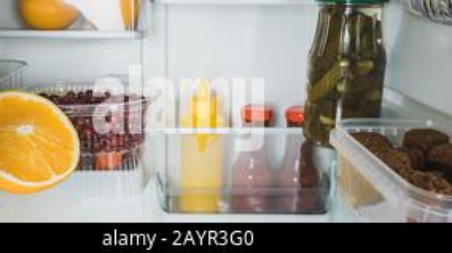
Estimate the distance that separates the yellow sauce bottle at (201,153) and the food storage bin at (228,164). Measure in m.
0.033 m
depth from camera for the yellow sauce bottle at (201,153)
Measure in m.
0.668 m
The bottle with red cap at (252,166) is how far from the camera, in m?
0.695 m
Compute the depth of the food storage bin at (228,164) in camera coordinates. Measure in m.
0.680 m
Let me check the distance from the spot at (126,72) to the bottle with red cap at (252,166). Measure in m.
0.169 m
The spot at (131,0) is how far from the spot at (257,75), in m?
0.161 m
